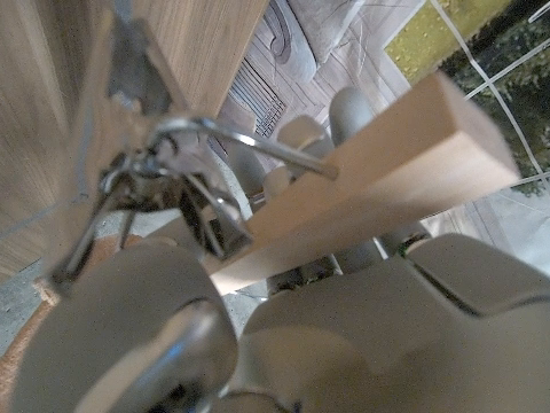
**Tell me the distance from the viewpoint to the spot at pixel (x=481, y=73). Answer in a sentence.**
The estimated depth of the spot at pixel (x=481, y=73) from the camera is 313 mm.

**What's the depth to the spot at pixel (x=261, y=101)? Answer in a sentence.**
The spot at pixel (x=261, y=101) has a depth from the camera of 612 mm.

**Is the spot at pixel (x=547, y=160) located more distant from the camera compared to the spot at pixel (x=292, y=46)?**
no

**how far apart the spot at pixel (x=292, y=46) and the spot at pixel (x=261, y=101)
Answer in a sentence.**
The straight-line distance between the spot at pixel (x=292, y=46) and the spot at pixel (x=261, y=101) is 151 mm.

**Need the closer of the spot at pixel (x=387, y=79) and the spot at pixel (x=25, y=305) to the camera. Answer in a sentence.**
The spot at pixel (x=387, y=79) and the spot at pixel (x=25, y=305) differ in depth, and the closer of them is the spot at pixel (x=387, y=79).

